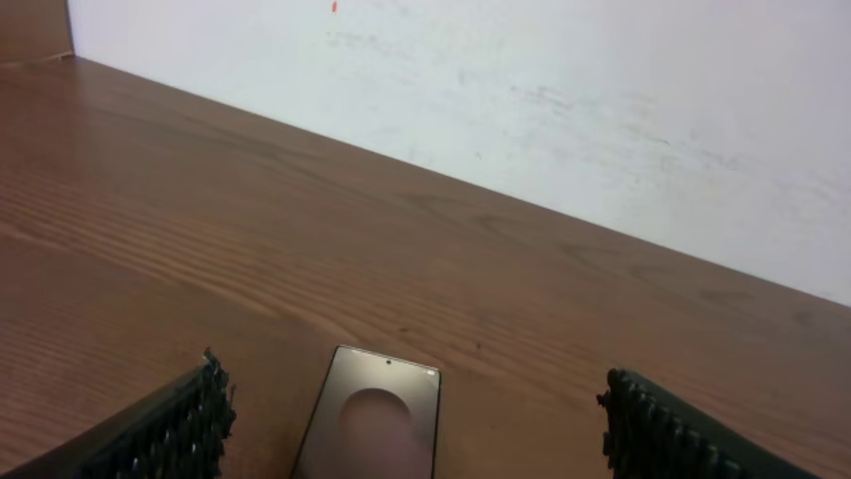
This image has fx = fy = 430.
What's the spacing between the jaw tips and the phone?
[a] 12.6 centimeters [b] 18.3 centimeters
[b]

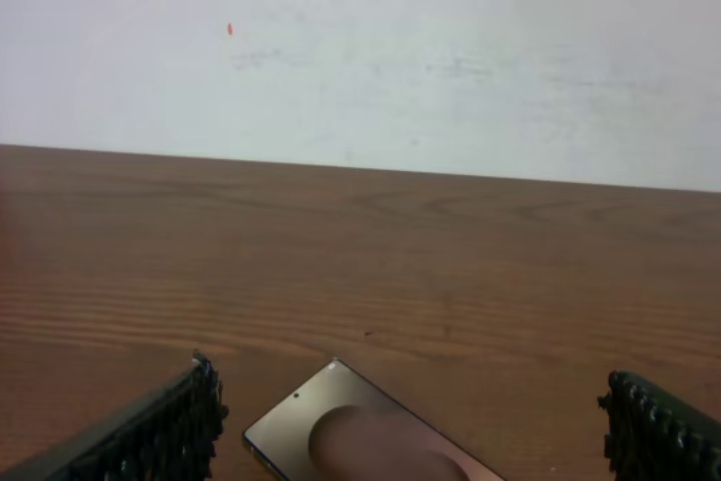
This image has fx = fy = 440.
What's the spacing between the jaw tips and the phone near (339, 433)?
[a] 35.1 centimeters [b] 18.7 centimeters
[b]

